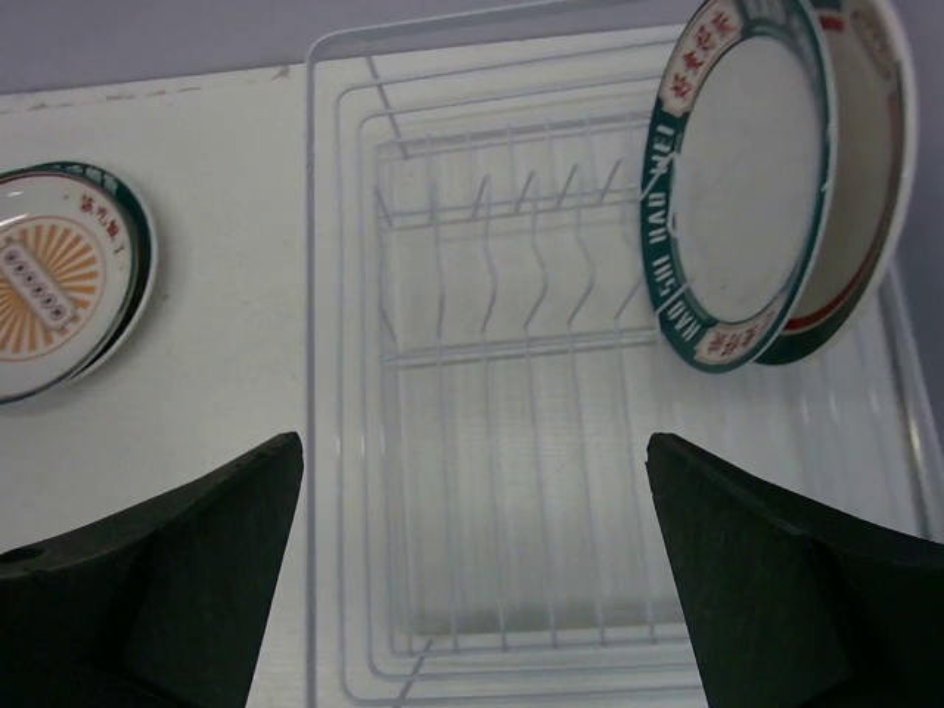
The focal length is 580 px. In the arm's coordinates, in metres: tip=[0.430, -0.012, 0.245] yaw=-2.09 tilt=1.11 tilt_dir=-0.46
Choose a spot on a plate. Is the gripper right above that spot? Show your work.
Plate: at (739, 168)
Where the gripper would land: (523, 490)
Gap right in the picture ≈ 0.127 m
Gap up in the picture ≈ 0.162 m
Picture right, in the arm's axes = (cos(yaw), sin(yaw)) = (cos(-2.09), sin(-2.09)) = (-0.496, -0.868)
Picture up, in the arm's axes = (-sin(yaw), cos(yaw)) = (0.868, -0.496)
Move = gap right × picture right + gap up × picture up = 0.127 × (-0.496, -0.868) + 0.162 × (0.868, -0.496) = (0.078, -0.191) m
New position = tip + move = (0.430, -0.012) + (0.078, -0.191) = (0.508, -0.203) m
Distance to move = √(0.078² + (-0.191)²) = 0.206 m
Lined up (within 0.02 m)? 0.206 ≥ 0.02, so no
